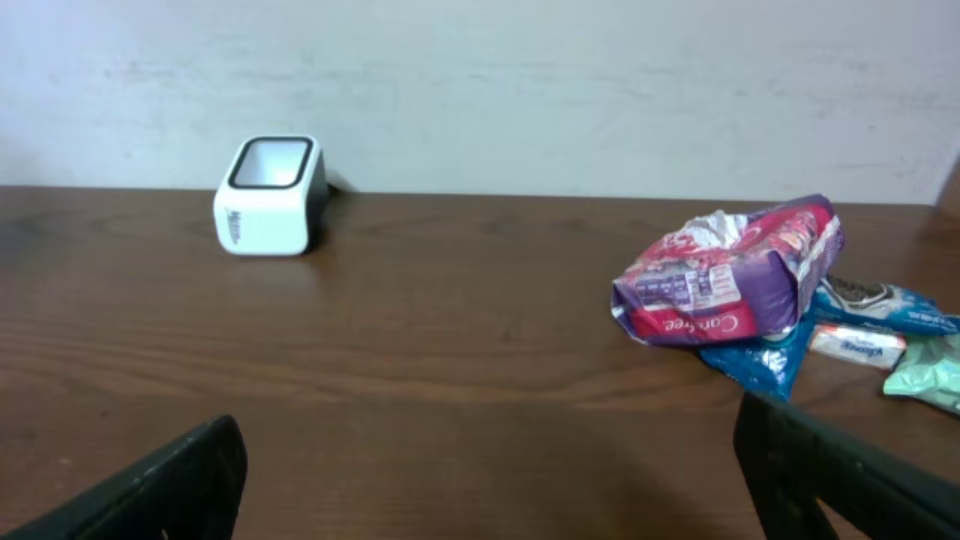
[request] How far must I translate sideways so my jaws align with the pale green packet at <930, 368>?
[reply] 29.4 cm right
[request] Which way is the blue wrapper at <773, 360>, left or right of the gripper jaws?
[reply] right
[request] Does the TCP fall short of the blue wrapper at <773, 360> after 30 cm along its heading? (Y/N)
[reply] N
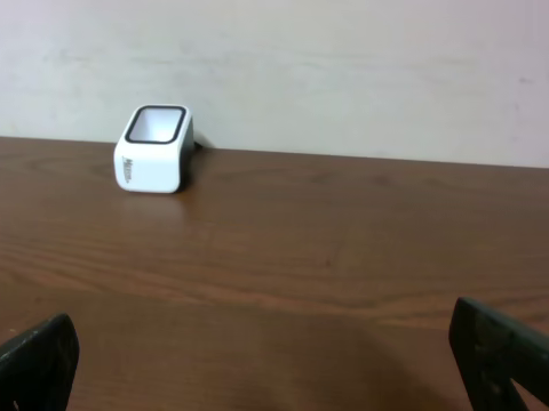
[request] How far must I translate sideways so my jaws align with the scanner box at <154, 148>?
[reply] 12.8 cm left
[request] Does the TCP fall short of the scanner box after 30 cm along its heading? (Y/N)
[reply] Y
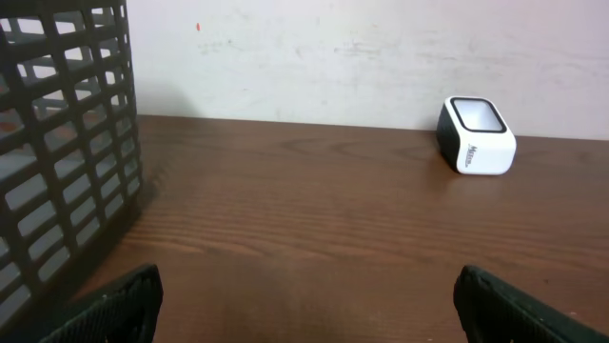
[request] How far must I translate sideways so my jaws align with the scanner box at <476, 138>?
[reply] 25.0 cm right
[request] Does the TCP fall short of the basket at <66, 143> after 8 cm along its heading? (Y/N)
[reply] Y
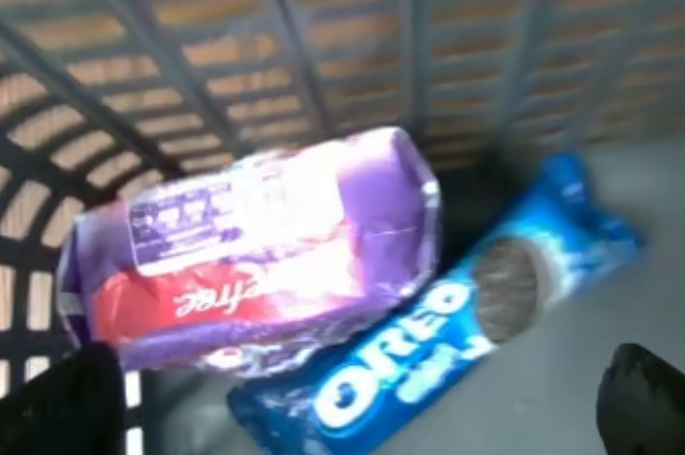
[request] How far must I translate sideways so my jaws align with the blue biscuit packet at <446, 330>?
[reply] 3.9 cm right
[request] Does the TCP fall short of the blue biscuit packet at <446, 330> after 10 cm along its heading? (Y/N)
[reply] Y
